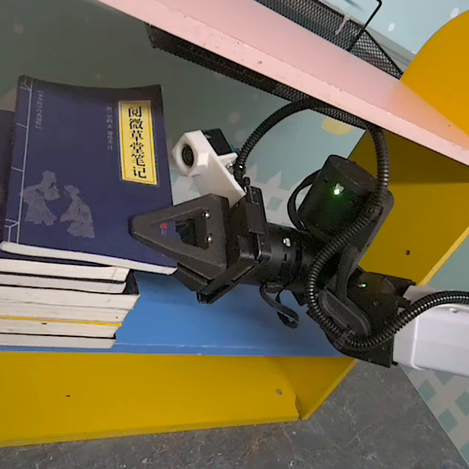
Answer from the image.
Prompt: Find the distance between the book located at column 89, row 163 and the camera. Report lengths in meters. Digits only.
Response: 0.403

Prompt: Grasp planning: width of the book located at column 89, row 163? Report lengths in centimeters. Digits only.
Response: 12.8

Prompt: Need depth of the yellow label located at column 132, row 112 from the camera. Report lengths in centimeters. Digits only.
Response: 45.7

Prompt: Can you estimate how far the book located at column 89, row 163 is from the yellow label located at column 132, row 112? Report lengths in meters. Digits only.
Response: 0.079

